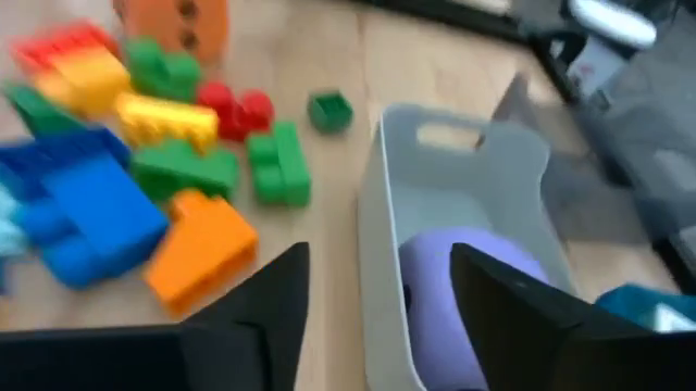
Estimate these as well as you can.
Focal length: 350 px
What is the current distance between the fingertips and the green brick at (170, 168)? -> About 17.7 centimetres
How far ahead of the fingertips, along the gripper's axis, is the orange brick at (207, 251)? -> About 8.1 centimetres
Do we move right or left to line up with the orange brick at (207, 251)? -> Left
